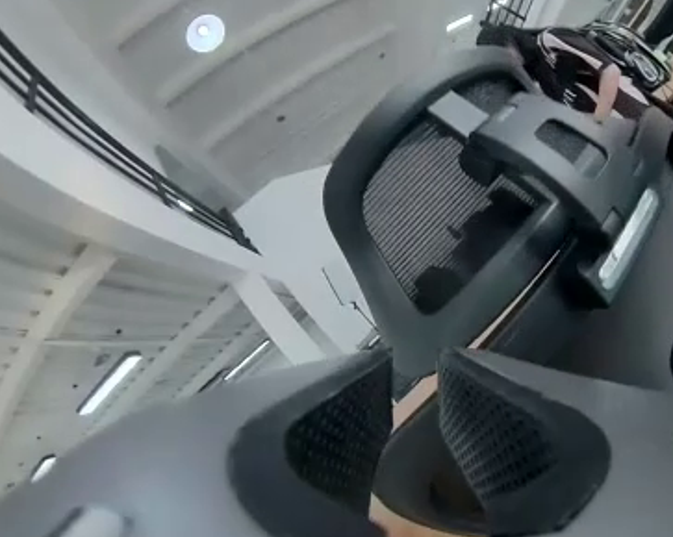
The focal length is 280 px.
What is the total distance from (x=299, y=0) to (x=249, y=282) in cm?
528.7

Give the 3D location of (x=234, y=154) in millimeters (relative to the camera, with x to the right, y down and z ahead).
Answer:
(-2608, -2678, 6562)

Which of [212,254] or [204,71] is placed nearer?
[212,254]

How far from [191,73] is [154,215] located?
422.7 cm

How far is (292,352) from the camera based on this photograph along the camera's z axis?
2776 mm

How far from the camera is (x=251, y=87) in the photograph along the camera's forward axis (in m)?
5.27

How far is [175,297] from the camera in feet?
9.23

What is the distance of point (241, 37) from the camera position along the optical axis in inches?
164.06

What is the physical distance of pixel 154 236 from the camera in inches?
65.17

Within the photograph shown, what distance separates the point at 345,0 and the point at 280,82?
235.2cm

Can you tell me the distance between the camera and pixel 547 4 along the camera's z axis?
2.29 meters

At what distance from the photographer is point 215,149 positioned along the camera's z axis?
6083 millimetres

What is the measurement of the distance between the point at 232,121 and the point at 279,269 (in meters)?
4.01

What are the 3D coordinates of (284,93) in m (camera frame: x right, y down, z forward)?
(-1.420, -4.028, 5.894)

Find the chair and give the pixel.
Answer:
(434, 182)

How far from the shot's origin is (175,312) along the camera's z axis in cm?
300.5

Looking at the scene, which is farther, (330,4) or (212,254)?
(330,4)

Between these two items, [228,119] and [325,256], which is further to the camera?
[228,119]
